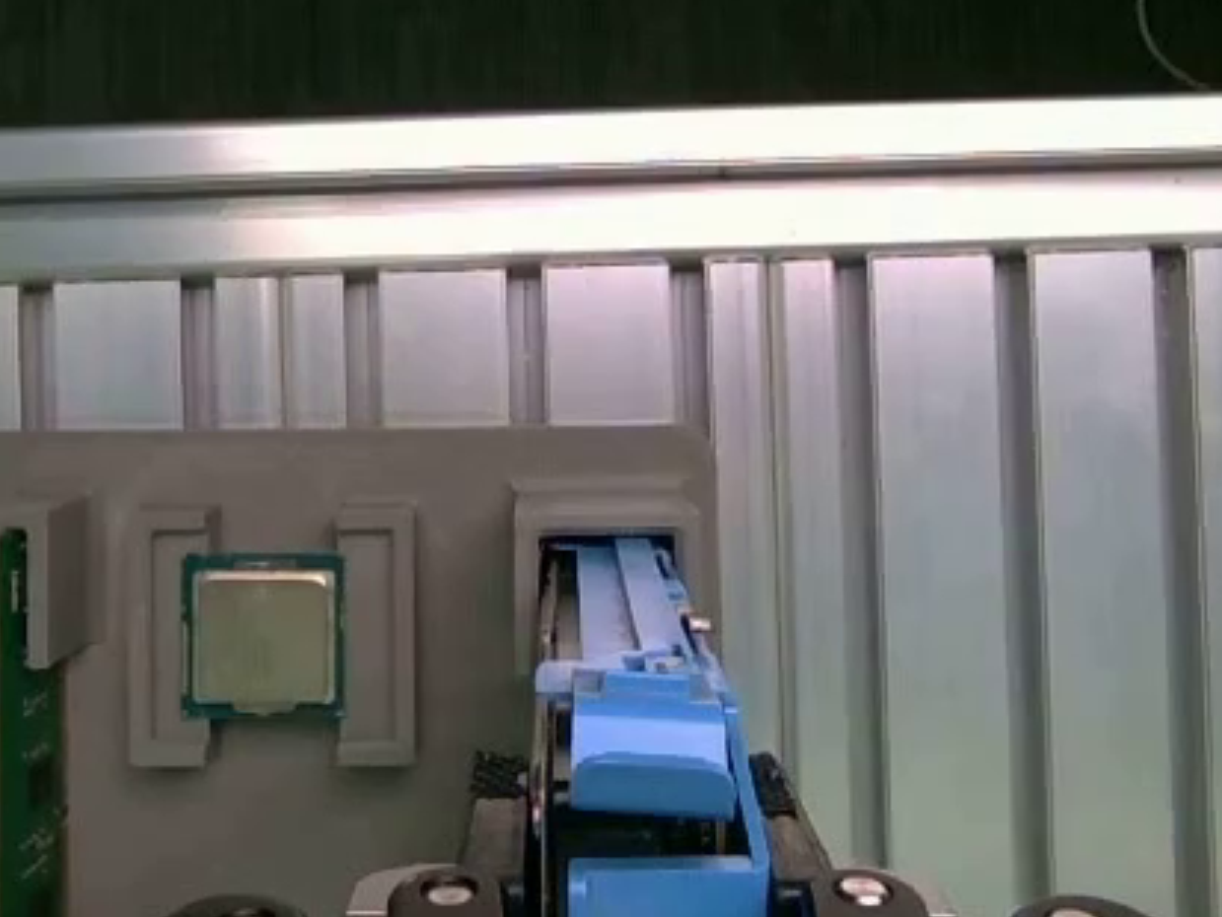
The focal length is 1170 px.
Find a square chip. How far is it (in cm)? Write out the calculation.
Pixel: (264, 637)
Opposite edges: (261, 554), (261, 717)
Span in pixels = 717 - 554 = 163 px
True span ~ 3.7 cm
Depth = focal length * true span / span in pixels = 1170 * 3.7 / 163 = 26.6 cm
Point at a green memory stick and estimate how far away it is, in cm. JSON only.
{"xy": [19, 767], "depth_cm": 25.4}
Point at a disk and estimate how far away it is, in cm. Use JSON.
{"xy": [640, 779], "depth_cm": 12.9}
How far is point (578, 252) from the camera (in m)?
0.285
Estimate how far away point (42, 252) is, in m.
0.282
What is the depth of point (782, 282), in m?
0.286
